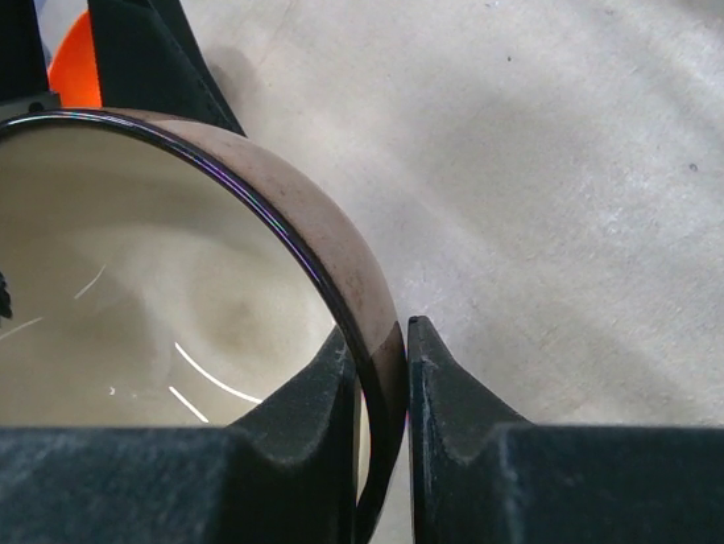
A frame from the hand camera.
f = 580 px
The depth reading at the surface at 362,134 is 29.2 cm.
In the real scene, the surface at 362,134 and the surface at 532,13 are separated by 9.9 cm, point to point.
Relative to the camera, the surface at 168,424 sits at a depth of 18.2 cm.
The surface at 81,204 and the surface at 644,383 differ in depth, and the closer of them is the surface at 81,204.
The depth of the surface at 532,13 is 23.7 cm.
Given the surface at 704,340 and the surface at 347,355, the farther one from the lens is the surface at 704,340.
